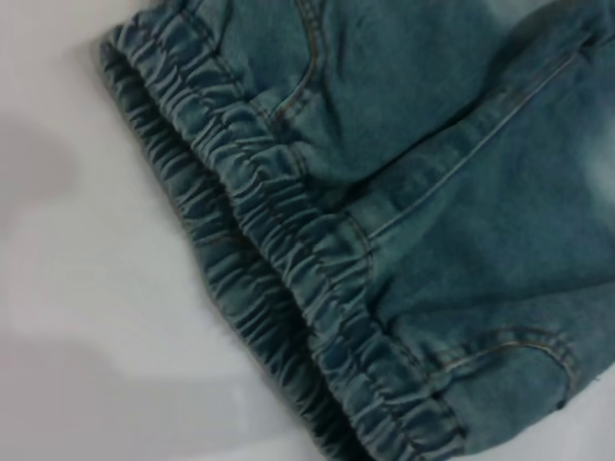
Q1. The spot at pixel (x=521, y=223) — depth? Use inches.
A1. It's 14 inches away.

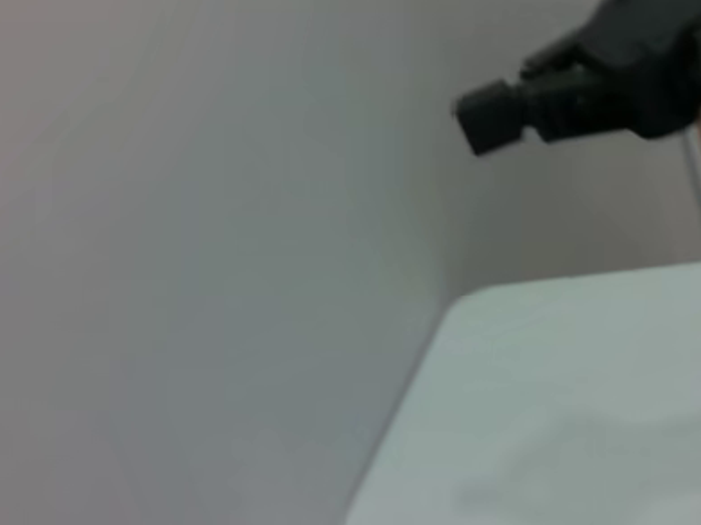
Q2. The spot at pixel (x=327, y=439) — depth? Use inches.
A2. It's 22 inches away.

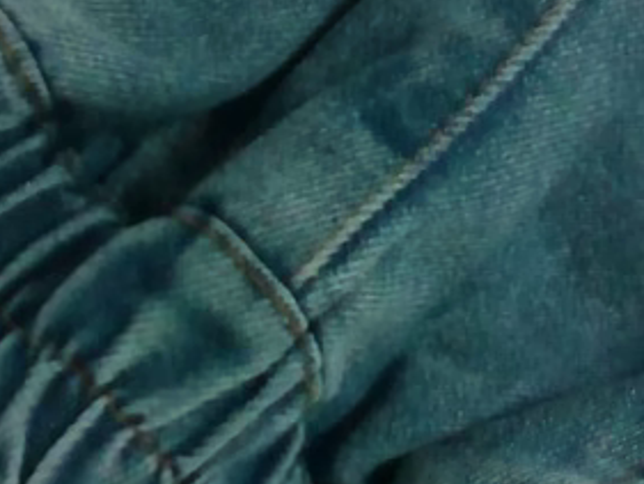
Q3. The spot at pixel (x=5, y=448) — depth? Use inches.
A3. It's 7 inches away.

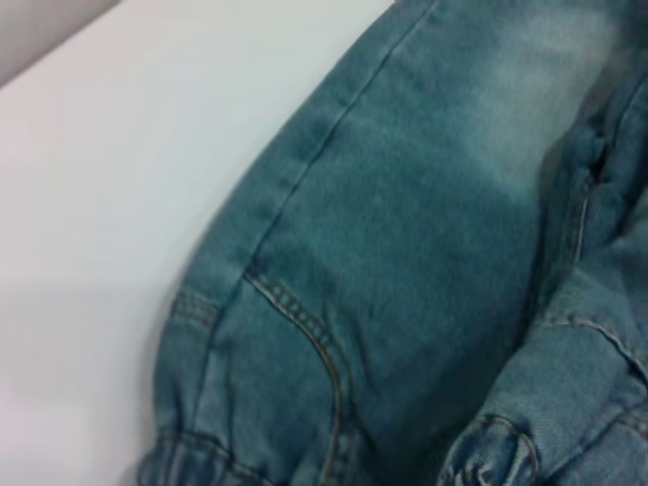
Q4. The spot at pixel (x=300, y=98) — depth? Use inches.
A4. It's 14 inches away.

